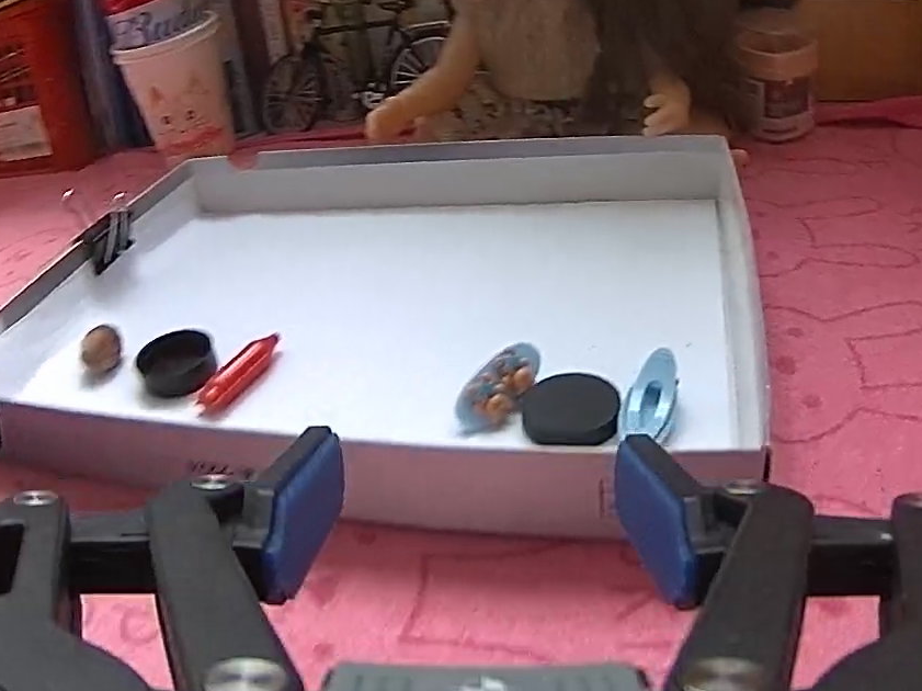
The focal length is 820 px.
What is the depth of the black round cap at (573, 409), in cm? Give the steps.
Physical size ≈ 3.2 cm
Edge pixels: (520, 409), (619, 409)
Apparent size = 619 − 520 = 99 px
Distance from the camera = focal length × physical size / apparent size = 820 × 3.2 / 99 = 26.5 cm
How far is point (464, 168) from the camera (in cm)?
41.8
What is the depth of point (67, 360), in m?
0.325
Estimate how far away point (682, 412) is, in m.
0.261
